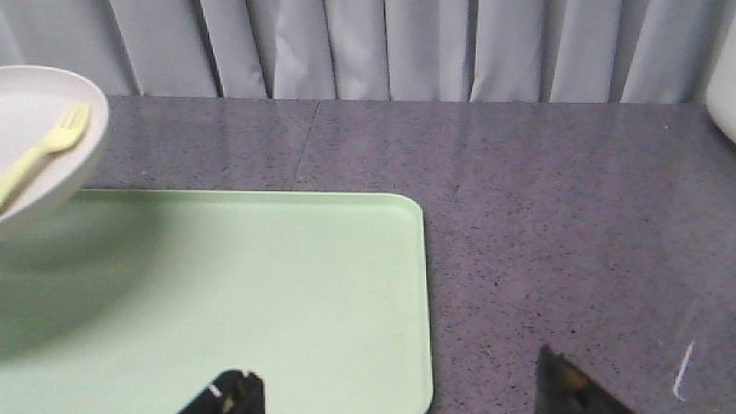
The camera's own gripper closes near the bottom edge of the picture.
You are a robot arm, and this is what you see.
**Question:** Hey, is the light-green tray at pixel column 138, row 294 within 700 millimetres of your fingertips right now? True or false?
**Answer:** True

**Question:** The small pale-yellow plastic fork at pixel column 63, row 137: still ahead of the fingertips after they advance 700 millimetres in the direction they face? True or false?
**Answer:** False

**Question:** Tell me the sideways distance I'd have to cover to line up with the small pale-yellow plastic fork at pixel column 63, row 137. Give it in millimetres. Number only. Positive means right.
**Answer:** -240

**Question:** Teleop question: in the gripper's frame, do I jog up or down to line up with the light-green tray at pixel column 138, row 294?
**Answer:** down

